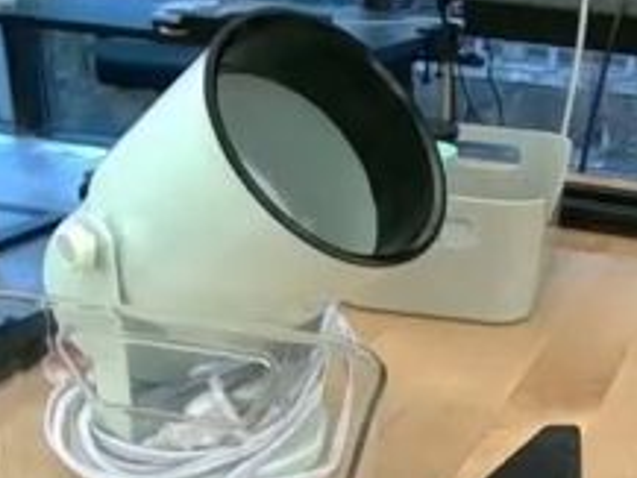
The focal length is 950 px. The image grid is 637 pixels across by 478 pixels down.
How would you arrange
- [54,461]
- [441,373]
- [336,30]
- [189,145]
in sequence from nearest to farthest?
[189,145], [336,30], [54,461], [441,373]

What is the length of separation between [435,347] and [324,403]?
0.409 ft

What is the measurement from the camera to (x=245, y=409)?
1.369ft

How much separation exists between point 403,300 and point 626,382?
0.15 metres

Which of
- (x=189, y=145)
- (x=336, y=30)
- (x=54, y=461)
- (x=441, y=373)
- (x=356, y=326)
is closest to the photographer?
(x=189, y=145)

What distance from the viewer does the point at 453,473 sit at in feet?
1.39

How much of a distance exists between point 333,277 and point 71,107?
12.617 ft

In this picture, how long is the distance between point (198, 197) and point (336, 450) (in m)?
0.14

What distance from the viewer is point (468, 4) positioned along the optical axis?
1.26 m

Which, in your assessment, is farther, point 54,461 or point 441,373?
point 441,373

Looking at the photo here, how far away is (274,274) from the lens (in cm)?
36.1

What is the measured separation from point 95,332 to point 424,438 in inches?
6.08

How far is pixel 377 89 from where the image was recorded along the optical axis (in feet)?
1.36

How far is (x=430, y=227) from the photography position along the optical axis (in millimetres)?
383

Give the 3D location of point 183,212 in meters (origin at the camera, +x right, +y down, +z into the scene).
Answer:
(-0.046, -0.009, 0.364)

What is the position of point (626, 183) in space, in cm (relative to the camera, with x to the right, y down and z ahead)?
(27.3, -5.2, 82.2)

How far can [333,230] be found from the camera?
426 millimetres

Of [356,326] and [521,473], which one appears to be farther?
[356,326]

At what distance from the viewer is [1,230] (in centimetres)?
350.1

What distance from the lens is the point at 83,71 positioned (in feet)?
13.12

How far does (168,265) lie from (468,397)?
187 mm

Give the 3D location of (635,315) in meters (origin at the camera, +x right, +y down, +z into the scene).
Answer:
(0.203, 0.049, 0.590)

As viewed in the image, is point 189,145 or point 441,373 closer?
point 189,145
